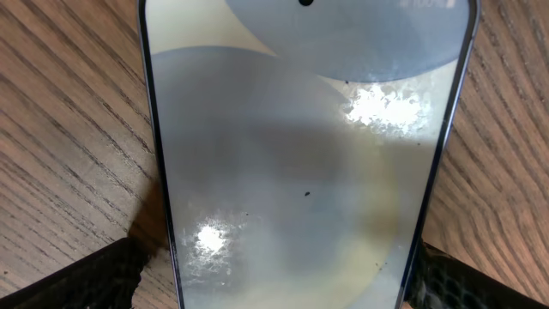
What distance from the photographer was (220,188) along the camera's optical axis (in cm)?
8.5

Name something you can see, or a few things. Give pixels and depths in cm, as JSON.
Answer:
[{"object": "phone", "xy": [300, 154], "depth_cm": 8.0}]

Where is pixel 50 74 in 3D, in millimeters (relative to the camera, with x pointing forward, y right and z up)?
(75, -62, 22)

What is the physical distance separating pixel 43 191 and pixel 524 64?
147 millimetres

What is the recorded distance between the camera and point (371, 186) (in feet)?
0.276

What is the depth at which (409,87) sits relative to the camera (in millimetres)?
73

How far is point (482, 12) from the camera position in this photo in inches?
2.73

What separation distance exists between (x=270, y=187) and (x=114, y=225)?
2.18 inches

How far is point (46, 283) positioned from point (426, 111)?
10.3 cm

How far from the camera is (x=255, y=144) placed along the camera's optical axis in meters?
0.079

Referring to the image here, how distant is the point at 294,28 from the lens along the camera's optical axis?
0.068m

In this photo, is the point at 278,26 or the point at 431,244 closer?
the point at 278,26

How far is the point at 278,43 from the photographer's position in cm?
6.9

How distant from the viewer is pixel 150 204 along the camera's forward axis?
0.296 ft

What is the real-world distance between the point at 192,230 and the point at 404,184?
0.225ft

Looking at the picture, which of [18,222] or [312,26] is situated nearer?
[312,26]

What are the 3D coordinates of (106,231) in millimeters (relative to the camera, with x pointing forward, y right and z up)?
(94, -58, -26)

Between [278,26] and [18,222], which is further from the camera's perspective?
[18,222]
